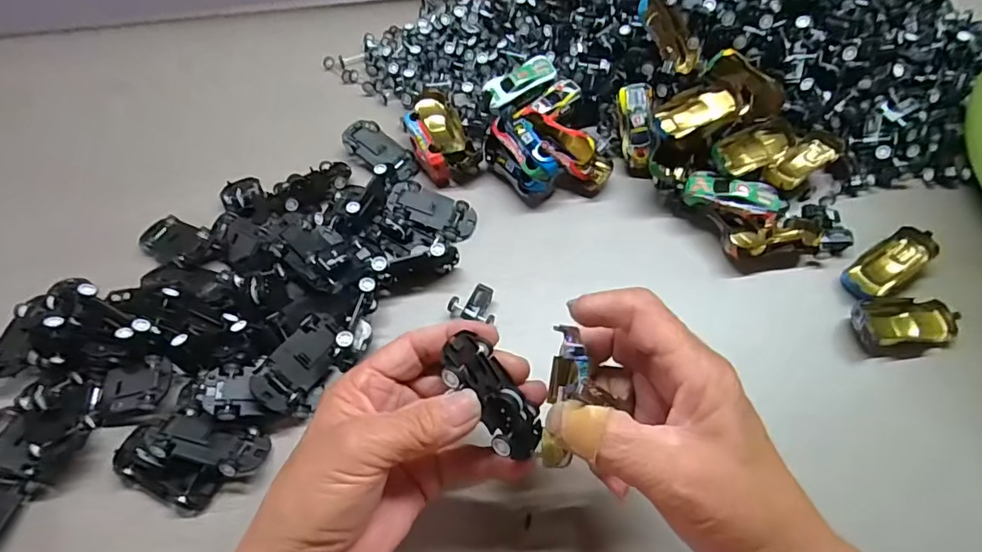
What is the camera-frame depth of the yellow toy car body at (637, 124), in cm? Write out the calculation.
Opposite edges: (634, 83), (636, 177)
Actual size across the line of sight ≈ 7.2 cm
Apparent size = √((636 - 634)² + (177 - 83)²) = 94 px
Focal length ≈ 520 px
Distance from the camera = focal length · actual size / apparent size = 520 · 7.2 / 94 = 39.8 cm
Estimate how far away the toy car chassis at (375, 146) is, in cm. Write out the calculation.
Opposite edges: (348, 126), (412, 178)
Actual size across the line of sight ≈ 6.5 cm
Apparent size = √((412 - 348)² + (178 - 126)²) = 82 px
Distance from the camera = focal length · actual size / apparent size = 520 · 6.5 / 82 = 41.2 cm
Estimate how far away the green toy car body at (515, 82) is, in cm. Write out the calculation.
Opposite edges: (489, 101), (554, 66)
Actual size across the line of sight ≈ 6.1 cm
Apparent size = √((554 - 489)² + (101 - 66)²) = 74 px
Distance from the camera = focal length · actual size / apparent size = 520 · 6.1 / 74 = 42.9 cm
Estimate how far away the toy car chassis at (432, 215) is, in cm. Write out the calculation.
Opposite edges: (389, 194), (475, 228)
Actual size across the line of sight ≈ 6.8 cm
Apparent size = √((475 - 389)² + (228 - 194)²) = 92 px
Distance from the camera = focal length · actual size / apparent size = 520 · 6.8 / 92 = 38.4 cm
